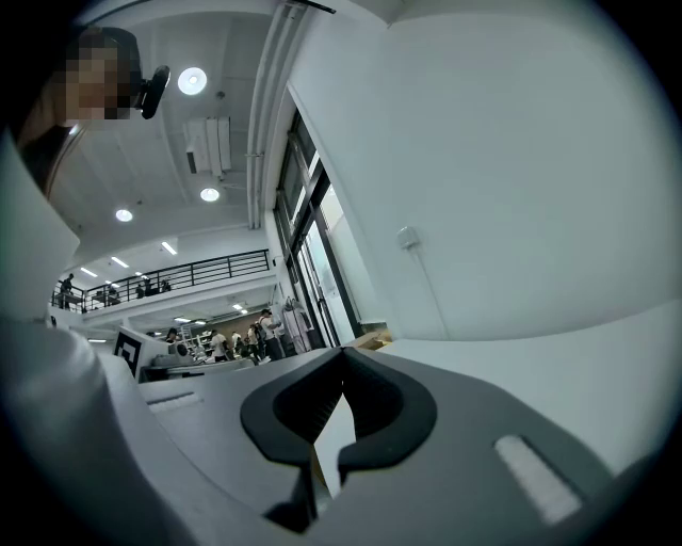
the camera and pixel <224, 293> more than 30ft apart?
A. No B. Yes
A

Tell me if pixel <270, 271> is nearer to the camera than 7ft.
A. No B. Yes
A

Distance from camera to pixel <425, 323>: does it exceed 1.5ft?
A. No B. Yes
B

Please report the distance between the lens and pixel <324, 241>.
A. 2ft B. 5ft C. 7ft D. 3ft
C

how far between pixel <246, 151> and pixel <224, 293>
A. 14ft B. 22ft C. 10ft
A

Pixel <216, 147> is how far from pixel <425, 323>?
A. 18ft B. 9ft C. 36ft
A

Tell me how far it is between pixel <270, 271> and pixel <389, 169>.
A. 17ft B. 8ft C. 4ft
A

